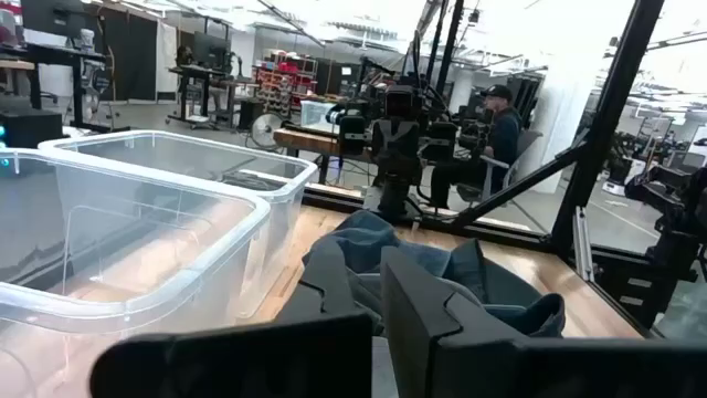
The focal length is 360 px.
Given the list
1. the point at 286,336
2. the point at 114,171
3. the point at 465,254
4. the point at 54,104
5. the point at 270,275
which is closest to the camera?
the point at 286,336

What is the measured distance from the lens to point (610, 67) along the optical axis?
67.5 cm

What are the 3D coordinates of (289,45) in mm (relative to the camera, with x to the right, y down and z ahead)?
(-857, -2024, 4609)

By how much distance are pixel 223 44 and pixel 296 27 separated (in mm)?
984

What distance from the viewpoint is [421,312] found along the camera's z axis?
0.067 metres

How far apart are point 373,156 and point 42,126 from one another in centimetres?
361.0

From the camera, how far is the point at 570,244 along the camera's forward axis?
75.2 centimetres

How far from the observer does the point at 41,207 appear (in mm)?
355

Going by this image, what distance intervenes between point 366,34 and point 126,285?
458.5 centimetres

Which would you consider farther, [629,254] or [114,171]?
[629,254]

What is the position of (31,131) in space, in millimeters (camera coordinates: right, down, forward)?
(-2663, -586, 2902)

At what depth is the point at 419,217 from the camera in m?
0.777

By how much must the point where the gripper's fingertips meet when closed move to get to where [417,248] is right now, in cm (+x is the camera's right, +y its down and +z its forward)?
(8.2, 5.0, 43.2)

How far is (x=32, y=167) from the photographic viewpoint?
1.096 ft

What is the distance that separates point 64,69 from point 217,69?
5.303ft

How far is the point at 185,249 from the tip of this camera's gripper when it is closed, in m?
0.325

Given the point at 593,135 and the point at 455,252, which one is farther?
the point at 593,135

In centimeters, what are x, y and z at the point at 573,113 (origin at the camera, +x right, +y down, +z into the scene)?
(257.4, -105.4, 419.5)

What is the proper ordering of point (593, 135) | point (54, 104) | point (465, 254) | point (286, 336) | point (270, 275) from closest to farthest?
1. point (286, 336)
2. point (270, 275)
3. point (465, 254)
4. point (593, 135)
5. point (54, 104)

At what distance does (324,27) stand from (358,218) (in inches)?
175.29

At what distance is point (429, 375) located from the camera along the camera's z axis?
63 mm

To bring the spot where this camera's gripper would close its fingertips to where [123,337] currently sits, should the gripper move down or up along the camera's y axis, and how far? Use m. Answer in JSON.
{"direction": "down", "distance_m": 0.044}

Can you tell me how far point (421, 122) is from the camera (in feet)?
2.060

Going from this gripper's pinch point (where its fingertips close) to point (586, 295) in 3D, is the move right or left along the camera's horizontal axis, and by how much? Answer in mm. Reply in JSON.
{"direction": "right", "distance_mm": 382}

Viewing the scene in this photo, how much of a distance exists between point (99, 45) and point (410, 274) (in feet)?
17.834

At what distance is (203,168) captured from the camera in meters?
0.506

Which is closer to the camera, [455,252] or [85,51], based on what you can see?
[455,252]
